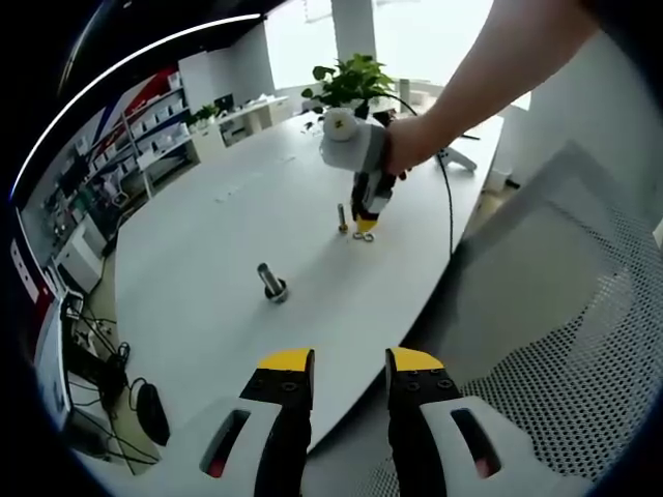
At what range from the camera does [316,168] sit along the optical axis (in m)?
0.593

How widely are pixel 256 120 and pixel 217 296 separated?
3.692 m

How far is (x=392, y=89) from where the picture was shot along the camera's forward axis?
35.37 inches

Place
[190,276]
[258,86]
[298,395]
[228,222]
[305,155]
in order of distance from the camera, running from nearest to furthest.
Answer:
1. [298,395]
2. [190,276]
3. [228,222]
4. [305,155]
5. [258,86]

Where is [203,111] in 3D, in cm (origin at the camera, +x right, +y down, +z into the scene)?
(-208.8, -205.7, 218.0)

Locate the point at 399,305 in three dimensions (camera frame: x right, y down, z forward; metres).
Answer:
(0.071, 0.073, 0.288)

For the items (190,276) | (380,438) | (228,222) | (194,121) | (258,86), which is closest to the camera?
(380,438)

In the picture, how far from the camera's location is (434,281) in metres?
0.307

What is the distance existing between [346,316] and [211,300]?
234 mm

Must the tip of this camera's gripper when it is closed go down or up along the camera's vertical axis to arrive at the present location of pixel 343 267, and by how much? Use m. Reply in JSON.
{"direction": "up", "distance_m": 0.027}

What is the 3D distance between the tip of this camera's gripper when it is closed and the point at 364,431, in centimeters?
16.5

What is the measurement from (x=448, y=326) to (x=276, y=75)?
4.460 meters

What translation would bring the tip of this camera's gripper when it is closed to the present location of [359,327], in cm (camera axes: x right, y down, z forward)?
(1.9, 4.7, 14.9)

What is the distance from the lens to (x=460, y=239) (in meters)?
0.359

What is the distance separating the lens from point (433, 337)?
0.255 metres

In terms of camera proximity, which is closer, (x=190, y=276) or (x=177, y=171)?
(x=190, y=276)

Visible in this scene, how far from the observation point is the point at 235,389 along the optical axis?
22.0cm

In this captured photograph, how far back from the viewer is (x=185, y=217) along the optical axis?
0.519m

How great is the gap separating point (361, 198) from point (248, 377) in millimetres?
302

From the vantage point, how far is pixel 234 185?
596mm

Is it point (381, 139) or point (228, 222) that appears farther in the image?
point (228, 222)

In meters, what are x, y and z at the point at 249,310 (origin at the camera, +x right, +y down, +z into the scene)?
(-0.149, 0.088, 0.303)

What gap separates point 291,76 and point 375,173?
393.2cm

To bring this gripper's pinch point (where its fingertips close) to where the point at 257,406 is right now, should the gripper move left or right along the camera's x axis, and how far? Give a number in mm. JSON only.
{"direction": "left", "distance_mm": 28}

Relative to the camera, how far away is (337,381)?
0.745 ft

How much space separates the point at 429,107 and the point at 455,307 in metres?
1.417

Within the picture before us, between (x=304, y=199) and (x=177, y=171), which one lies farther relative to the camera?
(x=177, y=171)
